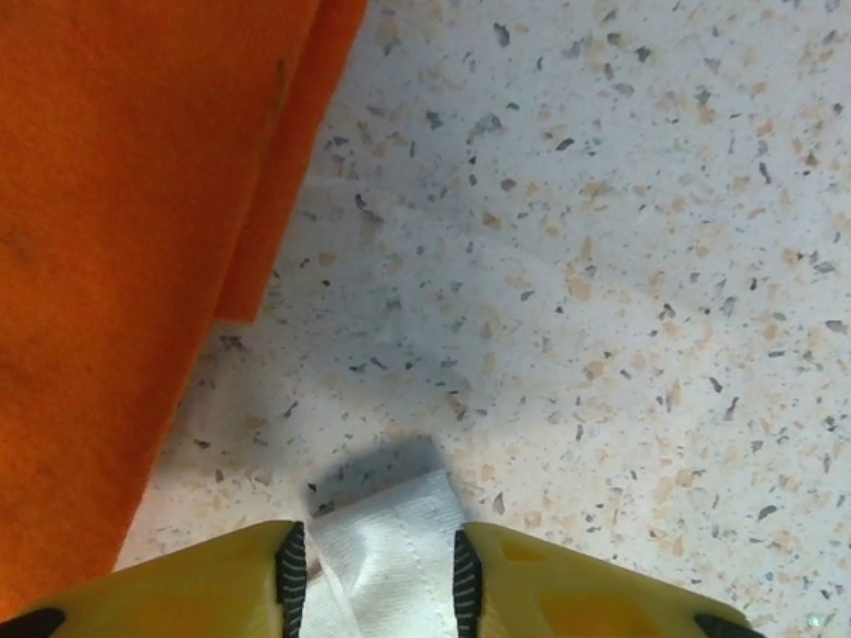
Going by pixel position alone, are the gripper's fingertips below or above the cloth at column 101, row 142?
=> below
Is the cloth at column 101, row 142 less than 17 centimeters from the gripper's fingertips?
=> yes
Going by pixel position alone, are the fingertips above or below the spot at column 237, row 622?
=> above
